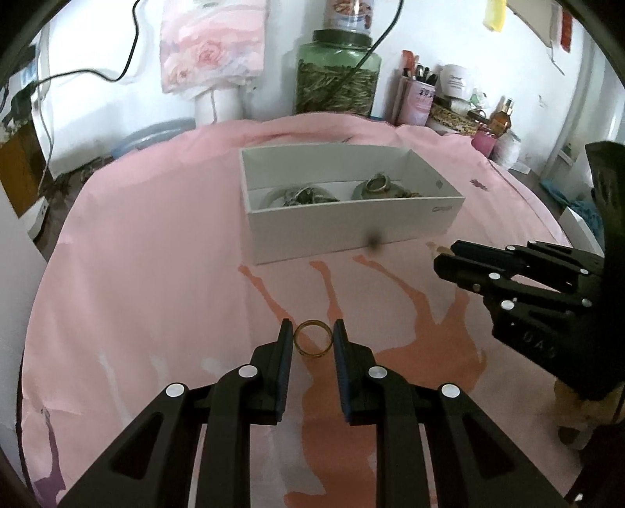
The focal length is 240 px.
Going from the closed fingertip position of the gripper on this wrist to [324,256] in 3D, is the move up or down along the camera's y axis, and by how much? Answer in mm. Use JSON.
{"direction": "up", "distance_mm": 41}

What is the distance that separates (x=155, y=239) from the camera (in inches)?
6.73

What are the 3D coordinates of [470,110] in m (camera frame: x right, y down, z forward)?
(0.287, -0.282, 0.299)

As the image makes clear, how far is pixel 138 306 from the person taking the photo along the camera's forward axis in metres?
0.134

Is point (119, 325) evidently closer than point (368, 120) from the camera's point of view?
Yes

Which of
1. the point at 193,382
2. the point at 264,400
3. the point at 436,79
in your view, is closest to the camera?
the point at 264,400

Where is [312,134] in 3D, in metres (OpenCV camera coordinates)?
(-0.002, -0.162, 0.267)

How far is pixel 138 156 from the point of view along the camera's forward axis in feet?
0.692

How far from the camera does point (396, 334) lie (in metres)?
0.144

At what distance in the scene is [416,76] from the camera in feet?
0.917

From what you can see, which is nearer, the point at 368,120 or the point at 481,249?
the point at 481,249

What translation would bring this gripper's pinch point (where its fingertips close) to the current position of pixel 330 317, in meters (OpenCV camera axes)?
(0.011, -0.002, 0.017)

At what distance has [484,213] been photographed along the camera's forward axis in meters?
0.249

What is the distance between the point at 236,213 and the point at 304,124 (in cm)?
14.9

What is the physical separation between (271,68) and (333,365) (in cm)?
40.5

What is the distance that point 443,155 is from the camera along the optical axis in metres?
0.339

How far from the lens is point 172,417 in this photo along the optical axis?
48mm

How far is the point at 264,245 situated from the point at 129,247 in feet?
0.421

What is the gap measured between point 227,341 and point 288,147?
0.546ft

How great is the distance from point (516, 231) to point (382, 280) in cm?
24.4

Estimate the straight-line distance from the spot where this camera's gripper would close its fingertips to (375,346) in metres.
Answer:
0.041

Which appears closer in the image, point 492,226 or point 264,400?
point 264,400

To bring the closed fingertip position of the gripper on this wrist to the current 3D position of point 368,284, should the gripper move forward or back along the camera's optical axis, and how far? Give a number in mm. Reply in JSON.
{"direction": "forward", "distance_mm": 36}

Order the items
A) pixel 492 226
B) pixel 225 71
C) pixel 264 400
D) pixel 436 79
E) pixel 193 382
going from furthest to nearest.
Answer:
pixel 436 79
pixel 492 226
pixel 225 71
pixel 193 382
pixel 264 400

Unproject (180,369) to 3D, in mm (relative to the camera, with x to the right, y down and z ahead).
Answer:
(-77, 60, 115)

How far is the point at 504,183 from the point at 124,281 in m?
0.557

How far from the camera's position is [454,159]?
0.338 metres
